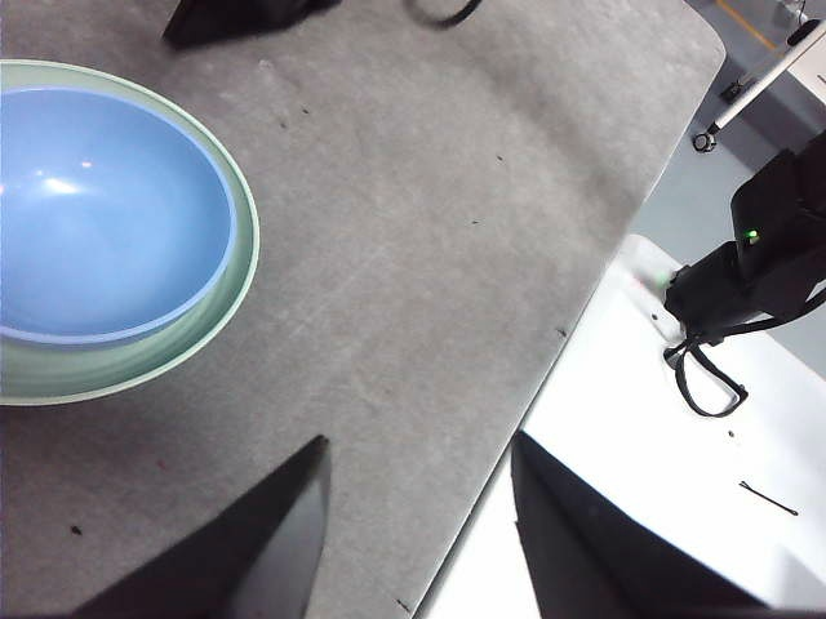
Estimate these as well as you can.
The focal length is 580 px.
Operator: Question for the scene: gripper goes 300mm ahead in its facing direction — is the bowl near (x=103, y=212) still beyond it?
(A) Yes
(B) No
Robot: (B) No
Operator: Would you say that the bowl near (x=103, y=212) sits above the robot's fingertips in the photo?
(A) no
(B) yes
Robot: (B) yes
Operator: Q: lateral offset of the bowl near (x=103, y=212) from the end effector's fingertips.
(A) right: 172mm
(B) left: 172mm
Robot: (B) left: 172mm
